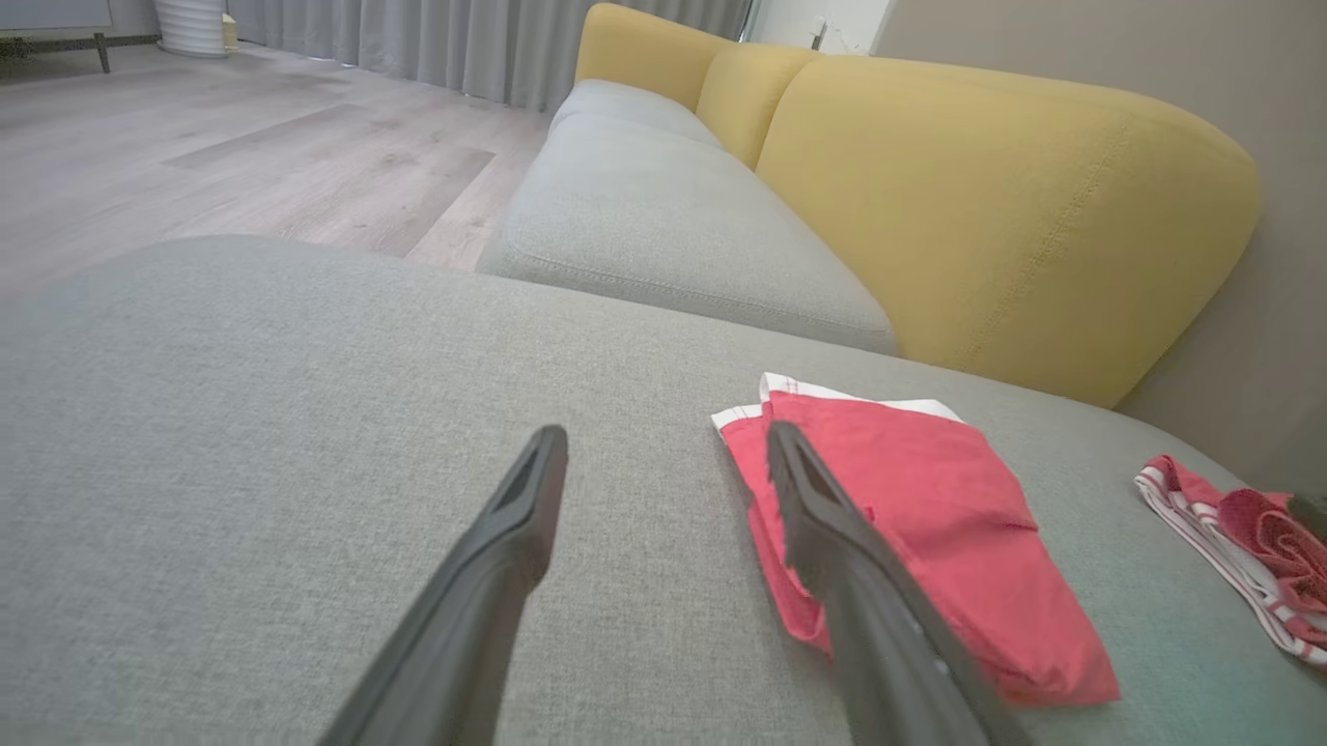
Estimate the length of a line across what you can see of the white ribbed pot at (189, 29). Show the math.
Physical size ≈ 26.4 cm
Endpoints: (161, 29), (221, 29)
Apparent size = 221 − 161 = 60 px
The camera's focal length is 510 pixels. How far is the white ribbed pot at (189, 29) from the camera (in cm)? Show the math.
Distance = focal length × physical size ÷ apparent size = 510 × 26.4 ÷ 60 = 224.4 cm
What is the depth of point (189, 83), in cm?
192.3
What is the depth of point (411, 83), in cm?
305.2
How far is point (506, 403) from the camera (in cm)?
27.4
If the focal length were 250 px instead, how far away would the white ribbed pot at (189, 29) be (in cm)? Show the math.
Distance = focal length × physical size ÷ apparent size = 250 × 26.4 ÷ 60 = 110.0 cm
